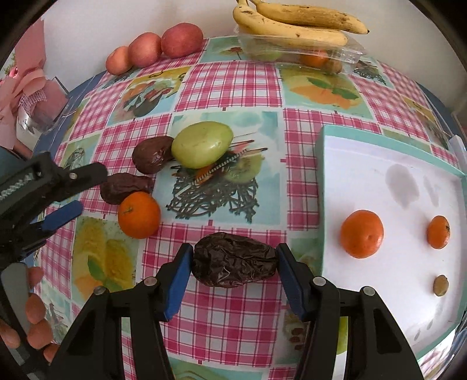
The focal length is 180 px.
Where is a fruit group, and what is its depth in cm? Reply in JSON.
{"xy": [362, 231], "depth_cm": 9.1}
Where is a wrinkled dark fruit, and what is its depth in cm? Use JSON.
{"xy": [227, 260], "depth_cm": 9.5}
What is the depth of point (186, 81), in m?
0.188
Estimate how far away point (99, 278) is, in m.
0.130
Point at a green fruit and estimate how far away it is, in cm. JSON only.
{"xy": [203, 141], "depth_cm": 12.3}
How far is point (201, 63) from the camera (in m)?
0.205
